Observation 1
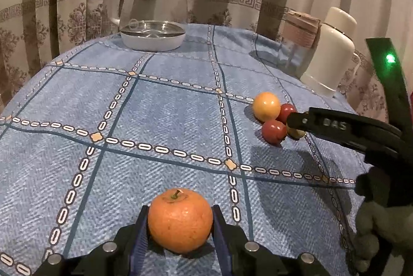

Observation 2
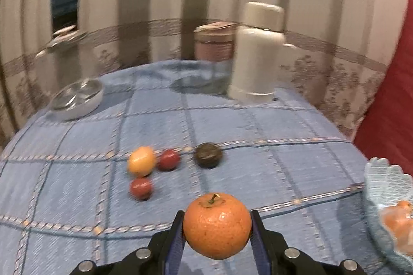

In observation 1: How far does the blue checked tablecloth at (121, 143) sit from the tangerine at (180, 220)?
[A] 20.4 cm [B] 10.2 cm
B
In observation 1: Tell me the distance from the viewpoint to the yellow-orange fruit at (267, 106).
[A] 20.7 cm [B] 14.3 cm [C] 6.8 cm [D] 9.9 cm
A
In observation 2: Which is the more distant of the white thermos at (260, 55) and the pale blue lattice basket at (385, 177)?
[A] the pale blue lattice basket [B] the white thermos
B
